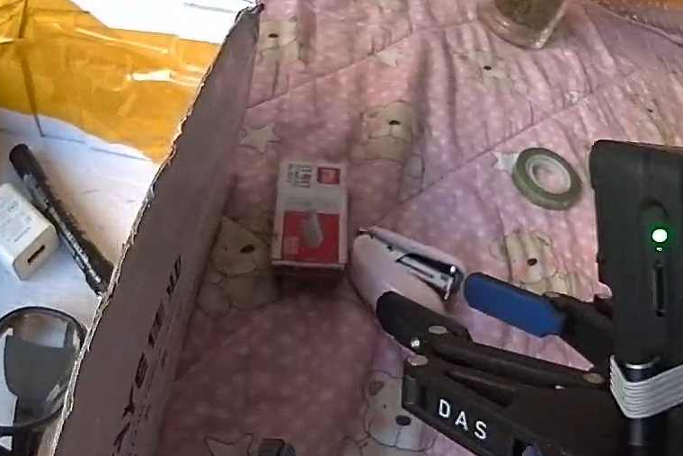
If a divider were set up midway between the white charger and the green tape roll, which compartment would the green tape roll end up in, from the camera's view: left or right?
Right
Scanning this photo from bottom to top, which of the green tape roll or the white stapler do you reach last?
The green tape roll
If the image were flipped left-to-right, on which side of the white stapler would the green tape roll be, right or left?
Left
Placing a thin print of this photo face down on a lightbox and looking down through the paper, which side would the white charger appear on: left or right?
Right
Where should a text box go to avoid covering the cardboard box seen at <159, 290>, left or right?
Right
